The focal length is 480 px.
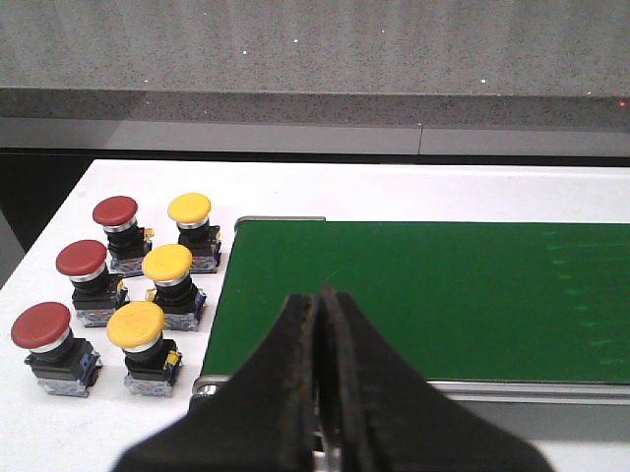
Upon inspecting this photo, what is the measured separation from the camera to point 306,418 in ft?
0.235

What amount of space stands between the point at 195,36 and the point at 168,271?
0.435 meters

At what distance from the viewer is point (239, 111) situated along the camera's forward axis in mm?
571

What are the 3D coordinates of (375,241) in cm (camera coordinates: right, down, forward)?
(4.9, 2.3, 40.0)

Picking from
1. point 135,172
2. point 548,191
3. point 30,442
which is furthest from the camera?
point 135,172

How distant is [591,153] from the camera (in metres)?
0.589

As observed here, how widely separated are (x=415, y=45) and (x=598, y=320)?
1.429ft

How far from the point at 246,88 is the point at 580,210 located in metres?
0.392

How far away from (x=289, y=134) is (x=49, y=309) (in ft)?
1.106

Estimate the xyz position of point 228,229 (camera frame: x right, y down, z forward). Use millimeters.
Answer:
(-94, 17, 518)

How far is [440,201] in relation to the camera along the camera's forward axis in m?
0.546

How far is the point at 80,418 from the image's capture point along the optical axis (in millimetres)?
362

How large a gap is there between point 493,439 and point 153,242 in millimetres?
484

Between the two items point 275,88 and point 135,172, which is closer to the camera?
point 275,88

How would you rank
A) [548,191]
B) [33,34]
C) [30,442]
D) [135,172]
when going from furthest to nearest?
[33,34], [135,172], [548,191], [30,442]

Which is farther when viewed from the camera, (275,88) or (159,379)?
(275,88)

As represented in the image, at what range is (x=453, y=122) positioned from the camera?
0.561m

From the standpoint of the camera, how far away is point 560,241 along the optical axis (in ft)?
1.289

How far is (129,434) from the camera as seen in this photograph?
1.158ft

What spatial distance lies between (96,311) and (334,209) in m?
0.257

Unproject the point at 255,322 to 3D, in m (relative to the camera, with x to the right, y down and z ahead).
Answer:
(-0.043, 0.076, 0.341)

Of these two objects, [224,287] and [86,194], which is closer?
[224,287]

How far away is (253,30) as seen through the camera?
0.699m
